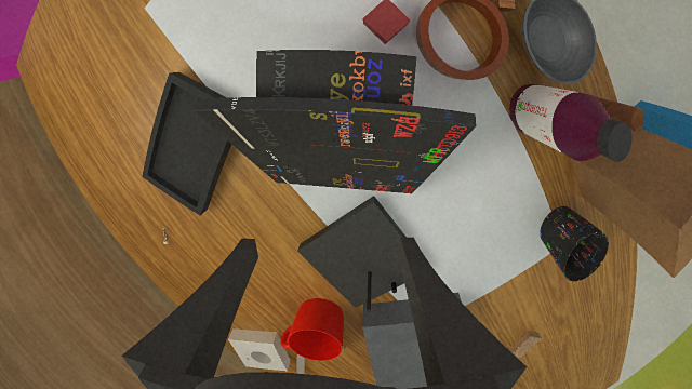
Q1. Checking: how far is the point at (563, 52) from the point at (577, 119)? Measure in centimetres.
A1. 14.2

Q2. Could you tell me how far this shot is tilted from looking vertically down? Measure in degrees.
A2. 24

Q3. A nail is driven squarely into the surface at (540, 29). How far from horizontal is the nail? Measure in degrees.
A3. 90

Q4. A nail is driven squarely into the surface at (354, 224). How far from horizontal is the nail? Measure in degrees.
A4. 89

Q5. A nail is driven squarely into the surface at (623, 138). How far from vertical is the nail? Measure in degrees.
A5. 0

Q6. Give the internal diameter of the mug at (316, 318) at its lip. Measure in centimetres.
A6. 7.5

